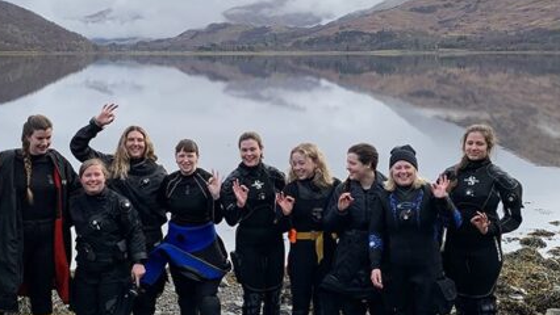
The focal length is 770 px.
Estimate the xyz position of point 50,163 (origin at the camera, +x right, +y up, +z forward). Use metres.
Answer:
(-2.53, -0.06, 8.37)

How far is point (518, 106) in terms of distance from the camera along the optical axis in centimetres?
5957

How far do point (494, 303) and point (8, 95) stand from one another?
64.1 meters

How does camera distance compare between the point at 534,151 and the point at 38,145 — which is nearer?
the point at 38,145

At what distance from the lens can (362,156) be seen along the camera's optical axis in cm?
889

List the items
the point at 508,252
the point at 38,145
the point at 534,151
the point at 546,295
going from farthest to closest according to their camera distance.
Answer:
the point at 534,151 → the point at 508,252 → the point at 546,295 → the point at 38,145

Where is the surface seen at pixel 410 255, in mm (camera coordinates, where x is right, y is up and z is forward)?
(1428, -1072, 8441)

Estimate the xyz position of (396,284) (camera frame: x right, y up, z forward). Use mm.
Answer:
(1294, -1414, 8576)

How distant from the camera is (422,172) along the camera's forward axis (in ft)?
97.5

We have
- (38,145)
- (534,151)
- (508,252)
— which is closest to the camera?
(38,145)

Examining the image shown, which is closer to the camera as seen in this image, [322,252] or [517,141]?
[322,252]

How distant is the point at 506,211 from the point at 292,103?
175ft

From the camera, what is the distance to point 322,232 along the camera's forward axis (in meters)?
9.14

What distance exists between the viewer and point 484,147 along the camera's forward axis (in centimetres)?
869

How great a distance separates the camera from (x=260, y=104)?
2383 inches

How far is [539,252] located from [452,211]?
11.2 meters

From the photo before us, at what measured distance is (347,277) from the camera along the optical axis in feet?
28.8

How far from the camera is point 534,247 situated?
19.2 meters

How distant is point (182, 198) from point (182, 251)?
0.63 m

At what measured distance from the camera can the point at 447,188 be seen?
860 cm

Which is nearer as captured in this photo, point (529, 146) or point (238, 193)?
point (238, 193)

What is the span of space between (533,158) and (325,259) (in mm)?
28675

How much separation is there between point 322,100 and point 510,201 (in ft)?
183
